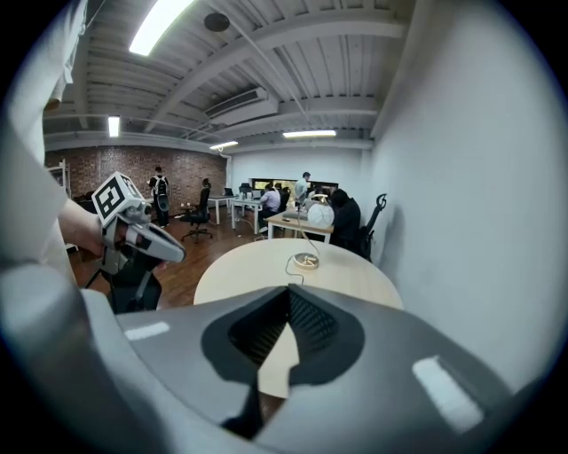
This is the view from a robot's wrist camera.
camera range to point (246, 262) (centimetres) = 74
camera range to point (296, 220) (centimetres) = 164
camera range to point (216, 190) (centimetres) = 499
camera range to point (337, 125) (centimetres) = 296
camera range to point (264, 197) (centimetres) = 285
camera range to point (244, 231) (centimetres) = 312
